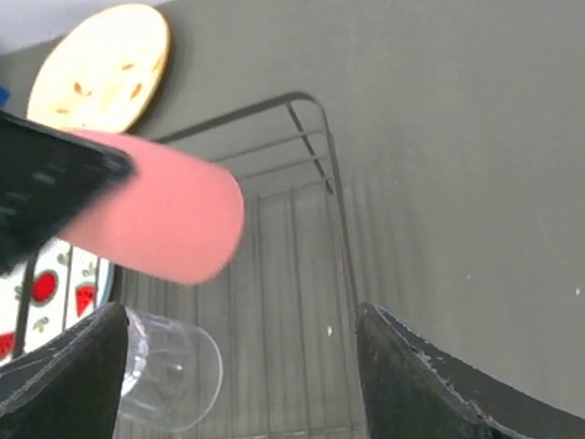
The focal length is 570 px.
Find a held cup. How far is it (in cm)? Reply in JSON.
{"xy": [161, 223], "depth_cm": 29.7}
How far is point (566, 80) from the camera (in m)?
0.420
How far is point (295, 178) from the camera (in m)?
0.498
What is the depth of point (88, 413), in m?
0.112
